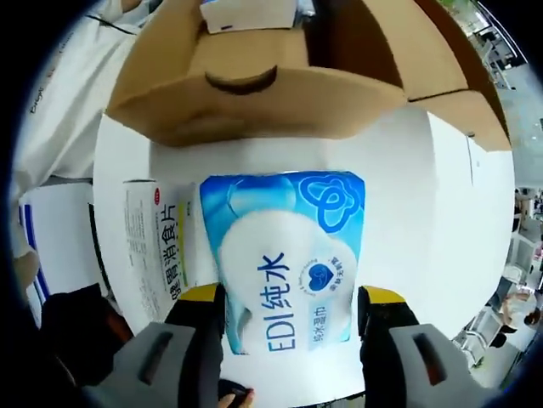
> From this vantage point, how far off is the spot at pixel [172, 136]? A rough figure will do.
I'd estimate 12 centimetres.
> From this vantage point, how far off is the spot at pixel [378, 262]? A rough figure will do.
I'd estimate 15 centimetres.
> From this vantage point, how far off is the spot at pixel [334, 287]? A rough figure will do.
I'd estimate 9 centimetres.
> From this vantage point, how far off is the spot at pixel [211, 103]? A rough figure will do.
I'd estimate 8 centimetres.
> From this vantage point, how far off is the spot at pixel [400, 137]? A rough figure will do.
I'd estimate 15 centimetres.
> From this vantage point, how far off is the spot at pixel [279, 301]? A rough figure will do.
I'd estimate 8 centimetres.
